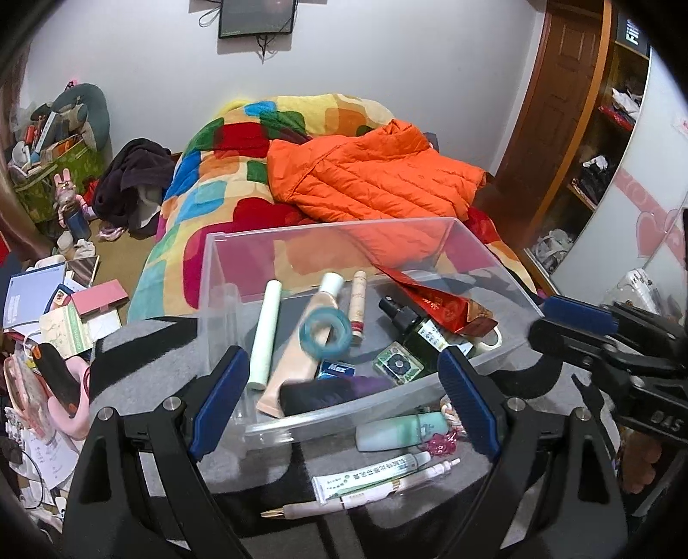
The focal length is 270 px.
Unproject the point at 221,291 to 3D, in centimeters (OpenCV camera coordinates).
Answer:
(-10.4, 1.1, 20.5)

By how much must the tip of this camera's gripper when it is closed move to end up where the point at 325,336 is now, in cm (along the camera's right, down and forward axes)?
(-1.5, 1.3, 8.1)

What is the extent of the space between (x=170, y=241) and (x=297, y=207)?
26.2 centimetres

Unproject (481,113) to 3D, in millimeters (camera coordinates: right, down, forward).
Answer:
(1109, -1330, 1626)

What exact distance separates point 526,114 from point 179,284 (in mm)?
2516

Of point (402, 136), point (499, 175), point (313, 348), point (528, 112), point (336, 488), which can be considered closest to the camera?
point (336, 488)

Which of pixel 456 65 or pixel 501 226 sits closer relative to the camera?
pixel 456 65

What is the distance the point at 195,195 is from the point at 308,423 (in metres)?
0.585

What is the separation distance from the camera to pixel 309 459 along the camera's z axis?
0.502ft

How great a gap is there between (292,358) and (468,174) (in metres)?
0.530

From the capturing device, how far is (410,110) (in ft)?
5.050

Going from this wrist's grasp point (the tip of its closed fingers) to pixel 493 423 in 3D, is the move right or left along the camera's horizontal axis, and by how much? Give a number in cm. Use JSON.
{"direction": "right", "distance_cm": 4.5}

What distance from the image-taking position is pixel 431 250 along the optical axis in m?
0.296

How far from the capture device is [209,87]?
42.13 inches

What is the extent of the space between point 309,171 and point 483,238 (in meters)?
0.463

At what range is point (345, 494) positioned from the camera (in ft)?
0.418

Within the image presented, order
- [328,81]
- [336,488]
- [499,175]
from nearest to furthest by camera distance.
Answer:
[336,488] < [328,81] < [499,175]

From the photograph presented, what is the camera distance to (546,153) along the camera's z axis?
1437 mm

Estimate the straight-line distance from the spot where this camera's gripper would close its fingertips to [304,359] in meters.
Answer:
0.076

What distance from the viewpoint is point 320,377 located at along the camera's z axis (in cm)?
19.0

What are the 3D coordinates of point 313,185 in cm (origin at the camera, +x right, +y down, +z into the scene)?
(-6.3, -18.4, 50.4)

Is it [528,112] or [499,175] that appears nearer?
[528,112]

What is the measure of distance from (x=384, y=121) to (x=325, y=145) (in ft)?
1.278

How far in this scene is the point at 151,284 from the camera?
35.5cm

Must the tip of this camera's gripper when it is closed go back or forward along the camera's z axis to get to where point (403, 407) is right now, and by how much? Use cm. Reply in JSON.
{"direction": "forward", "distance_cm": 3.9}

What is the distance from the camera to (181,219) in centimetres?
47.3
